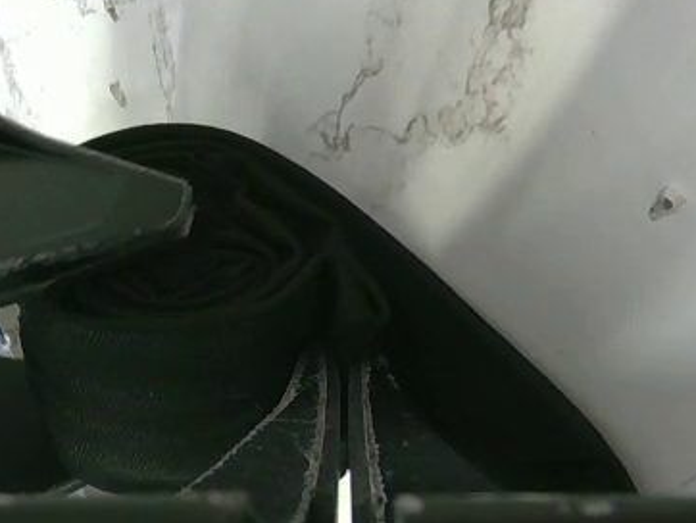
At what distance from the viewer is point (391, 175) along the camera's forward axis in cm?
13.2

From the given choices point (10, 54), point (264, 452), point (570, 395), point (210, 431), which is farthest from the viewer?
point (10, 54)

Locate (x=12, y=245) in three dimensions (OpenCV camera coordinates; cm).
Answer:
(-5.1, -0.3, 11.5)

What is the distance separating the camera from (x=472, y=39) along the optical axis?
0.11 m

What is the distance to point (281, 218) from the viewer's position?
147mm

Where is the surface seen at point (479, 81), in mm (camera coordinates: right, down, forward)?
(19, -26, 109)

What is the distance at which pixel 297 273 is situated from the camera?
13.6 cm

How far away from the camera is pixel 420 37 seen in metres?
0.12

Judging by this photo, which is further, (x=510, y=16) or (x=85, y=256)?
(x=85, y=256)

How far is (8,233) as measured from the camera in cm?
11.6

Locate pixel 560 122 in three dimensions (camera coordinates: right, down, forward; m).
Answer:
(0.028, -0.019, 0.100)

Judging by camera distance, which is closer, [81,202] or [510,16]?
[510,16]

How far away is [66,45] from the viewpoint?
241mm

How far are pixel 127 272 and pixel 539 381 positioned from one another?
0.08m

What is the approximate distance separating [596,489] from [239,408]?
63 mm

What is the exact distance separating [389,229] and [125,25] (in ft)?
0.35

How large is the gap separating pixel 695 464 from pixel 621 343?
19 millimetres

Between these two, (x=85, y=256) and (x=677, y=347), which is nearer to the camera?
(x=677, y=347)

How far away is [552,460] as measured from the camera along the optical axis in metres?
0.11

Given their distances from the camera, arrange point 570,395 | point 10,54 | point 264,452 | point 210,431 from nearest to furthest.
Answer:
point 264,452, point 570,395, point 210,431, point 10,54

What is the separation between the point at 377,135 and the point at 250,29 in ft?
0.14

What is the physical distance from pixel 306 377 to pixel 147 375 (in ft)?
0.09

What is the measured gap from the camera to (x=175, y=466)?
0.456 ft
